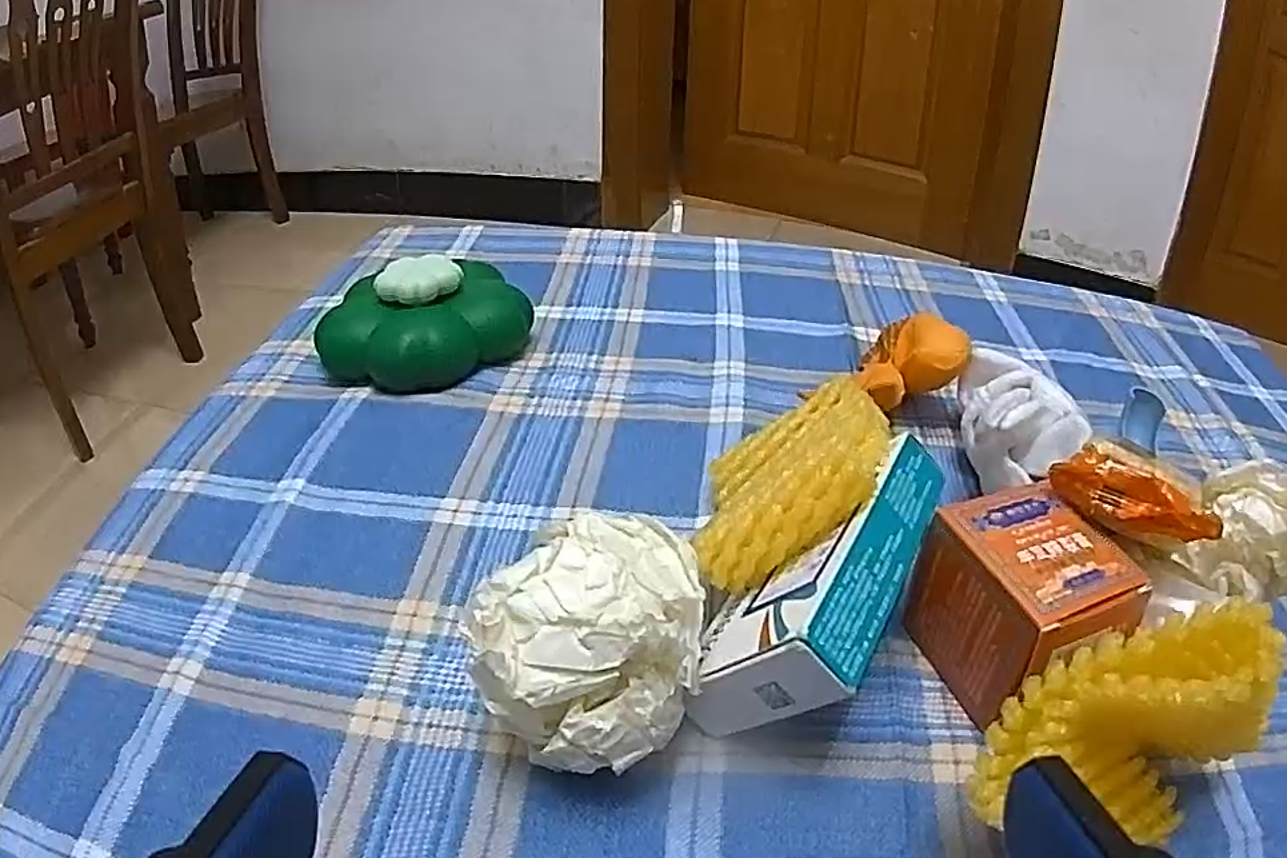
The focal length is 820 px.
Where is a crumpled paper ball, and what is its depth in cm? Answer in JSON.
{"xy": [584, 637], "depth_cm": 16.5}
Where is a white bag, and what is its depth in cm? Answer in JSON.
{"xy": [1018, 423], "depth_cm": 24.8}
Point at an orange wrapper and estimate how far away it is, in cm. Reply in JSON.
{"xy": [1131, 497], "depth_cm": 19.4}
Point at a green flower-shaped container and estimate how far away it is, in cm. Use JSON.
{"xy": [424, 330], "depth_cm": 31.6}
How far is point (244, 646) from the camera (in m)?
0.220
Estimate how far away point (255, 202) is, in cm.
211.8
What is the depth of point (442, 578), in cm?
24.6
